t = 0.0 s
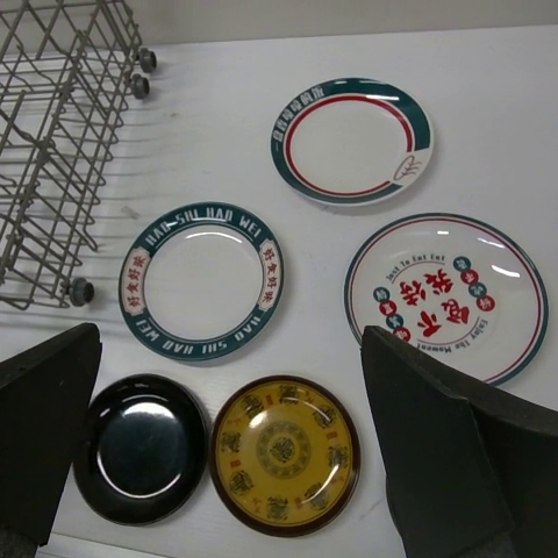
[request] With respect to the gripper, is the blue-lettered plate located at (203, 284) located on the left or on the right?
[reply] left
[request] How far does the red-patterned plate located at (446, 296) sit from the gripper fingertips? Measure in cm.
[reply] approximately 40.3 centimeters
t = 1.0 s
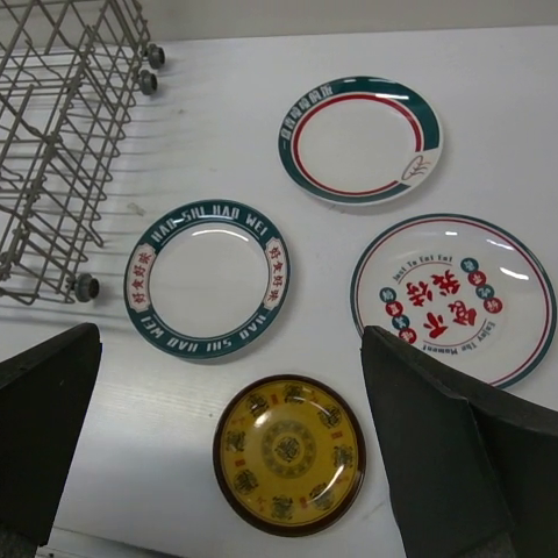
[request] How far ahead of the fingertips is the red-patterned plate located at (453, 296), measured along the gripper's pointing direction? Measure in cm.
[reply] approximately 21.5 centimeters
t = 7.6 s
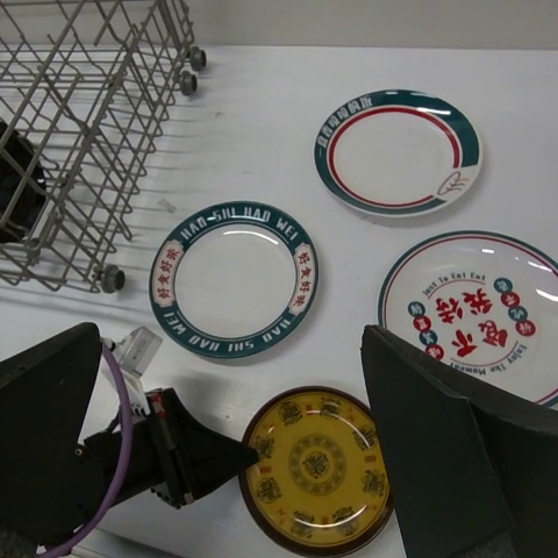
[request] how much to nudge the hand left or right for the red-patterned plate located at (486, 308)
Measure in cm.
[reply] 25.6 centimeters to the right
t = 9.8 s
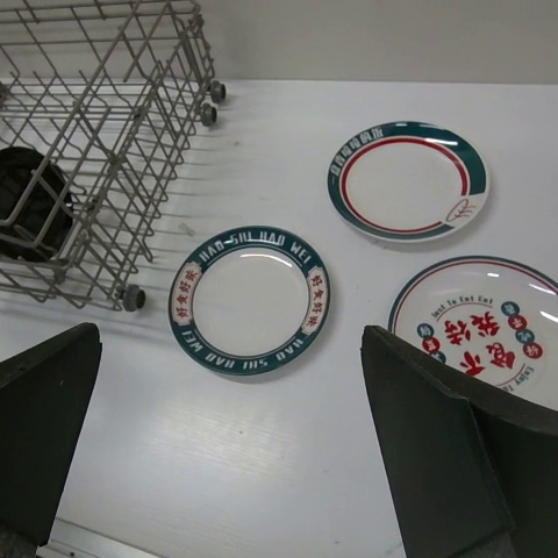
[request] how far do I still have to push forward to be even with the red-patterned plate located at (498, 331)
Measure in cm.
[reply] approximately 18.8 centimeters
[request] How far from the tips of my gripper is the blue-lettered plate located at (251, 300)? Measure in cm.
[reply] approximately 41.6 centimeters
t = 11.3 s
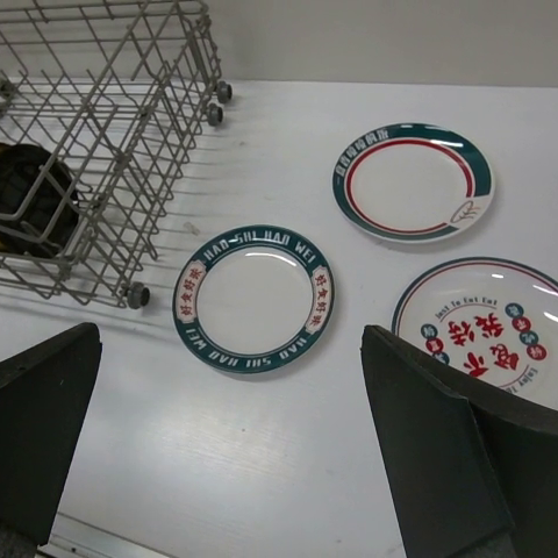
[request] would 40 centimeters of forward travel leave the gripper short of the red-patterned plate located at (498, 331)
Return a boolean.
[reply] false
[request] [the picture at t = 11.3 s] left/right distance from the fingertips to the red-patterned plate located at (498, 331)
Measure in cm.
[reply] 27.6 centimeters to the right
